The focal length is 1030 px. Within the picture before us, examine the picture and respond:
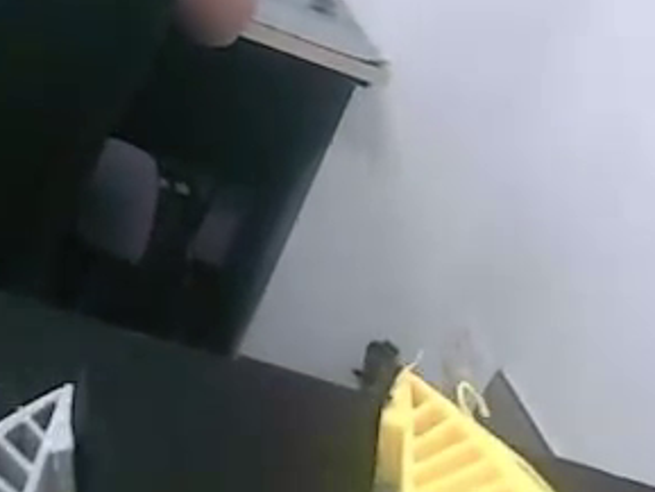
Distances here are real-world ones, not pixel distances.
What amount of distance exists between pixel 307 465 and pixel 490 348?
108.0 centimetres

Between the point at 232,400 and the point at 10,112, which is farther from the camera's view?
the point at 10,112

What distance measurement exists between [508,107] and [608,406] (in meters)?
0.558

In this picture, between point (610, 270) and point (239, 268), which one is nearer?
point (610, 270)

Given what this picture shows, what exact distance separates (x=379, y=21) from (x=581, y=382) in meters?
0.692

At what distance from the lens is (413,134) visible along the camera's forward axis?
167.4 cm

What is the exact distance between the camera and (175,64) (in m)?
1.628

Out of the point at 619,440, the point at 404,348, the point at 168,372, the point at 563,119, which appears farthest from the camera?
the point at 404,348

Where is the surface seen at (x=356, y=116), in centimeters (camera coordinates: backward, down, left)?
(-169.6, -21.1, -4.7)

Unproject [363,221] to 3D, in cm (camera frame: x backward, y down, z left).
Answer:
(-172.7, -4.1, -5.9)

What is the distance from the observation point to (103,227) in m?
1.002

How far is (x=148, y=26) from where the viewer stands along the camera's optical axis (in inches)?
27.61

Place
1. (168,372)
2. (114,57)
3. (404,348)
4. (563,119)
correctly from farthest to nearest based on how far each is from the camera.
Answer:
(404,348), (563,119), (114,57), (168,372)

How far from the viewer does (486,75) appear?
162.6 cm

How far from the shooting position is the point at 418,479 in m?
0.116

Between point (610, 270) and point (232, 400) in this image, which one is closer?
point (232, 400)

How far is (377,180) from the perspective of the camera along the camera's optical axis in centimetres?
170.5

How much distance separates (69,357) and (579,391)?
3.071ft

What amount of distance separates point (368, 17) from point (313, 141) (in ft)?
0.728

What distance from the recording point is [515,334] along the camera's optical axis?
4.763 feet

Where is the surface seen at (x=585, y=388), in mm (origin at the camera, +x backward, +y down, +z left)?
(-1271, 169, -302)

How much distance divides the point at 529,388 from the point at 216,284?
63.4cm

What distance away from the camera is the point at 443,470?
4.58 inches
